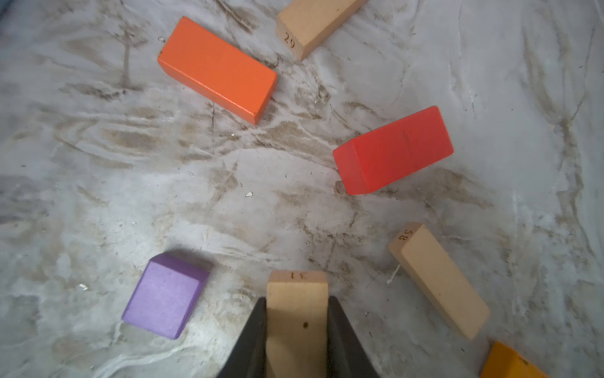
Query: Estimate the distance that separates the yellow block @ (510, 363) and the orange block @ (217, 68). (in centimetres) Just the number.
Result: 25.6
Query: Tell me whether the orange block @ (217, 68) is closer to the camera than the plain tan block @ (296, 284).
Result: no
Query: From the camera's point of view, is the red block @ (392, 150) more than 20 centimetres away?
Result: no
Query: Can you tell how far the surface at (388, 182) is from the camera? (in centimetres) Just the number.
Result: 11.7
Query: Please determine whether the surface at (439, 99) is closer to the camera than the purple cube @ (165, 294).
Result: no
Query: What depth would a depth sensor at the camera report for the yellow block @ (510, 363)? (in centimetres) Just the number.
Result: 14.2
